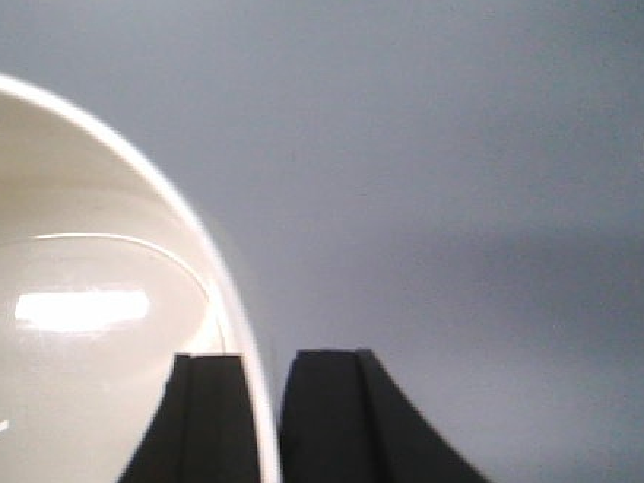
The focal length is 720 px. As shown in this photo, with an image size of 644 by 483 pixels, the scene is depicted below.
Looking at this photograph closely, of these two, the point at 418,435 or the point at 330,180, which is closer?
the point at 418,435

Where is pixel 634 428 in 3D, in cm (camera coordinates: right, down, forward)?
(42.9, 25.7, 105.1)

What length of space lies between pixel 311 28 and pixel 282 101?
13.4 centimetres

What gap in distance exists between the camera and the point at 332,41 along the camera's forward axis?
1.15 meters

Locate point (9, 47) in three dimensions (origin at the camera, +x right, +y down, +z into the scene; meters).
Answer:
(-0.509, -0.317, 1.139)

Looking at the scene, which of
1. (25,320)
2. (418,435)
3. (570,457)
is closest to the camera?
(418,435)

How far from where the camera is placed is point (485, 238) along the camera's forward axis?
1.10 m

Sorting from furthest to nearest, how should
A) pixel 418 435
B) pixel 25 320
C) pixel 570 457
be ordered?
pixel 570 457
pixel 25 320
pixel 418 435

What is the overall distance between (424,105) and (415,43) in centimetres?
10.7

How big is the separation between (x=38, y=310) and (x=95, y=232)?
0.02 meters

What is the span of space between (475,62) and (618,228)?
0.33 metres

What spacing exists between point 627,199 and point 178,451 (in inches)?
44.39

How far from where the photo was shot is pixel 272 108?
1.13 metres

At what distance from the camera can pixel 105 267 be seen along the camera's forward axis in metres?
0.17

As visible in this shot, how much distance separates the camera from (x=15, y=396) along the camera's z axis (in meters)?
0.17

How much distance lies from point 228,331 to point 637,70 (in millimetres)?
1132

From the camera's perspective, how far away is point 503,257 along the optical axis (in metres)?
1.09

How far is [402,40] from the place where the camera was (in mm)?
1154

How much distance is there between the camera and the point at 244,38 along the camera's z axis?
3.768 feet

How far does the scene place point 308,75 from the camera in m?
1.14

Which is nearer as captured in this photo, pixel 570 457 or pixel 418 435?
pixel 418 435

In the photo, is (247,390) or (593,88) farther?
(593,88)

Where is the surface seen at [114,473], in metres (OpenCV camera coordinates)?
(-0.049, 0.055, 0.173)
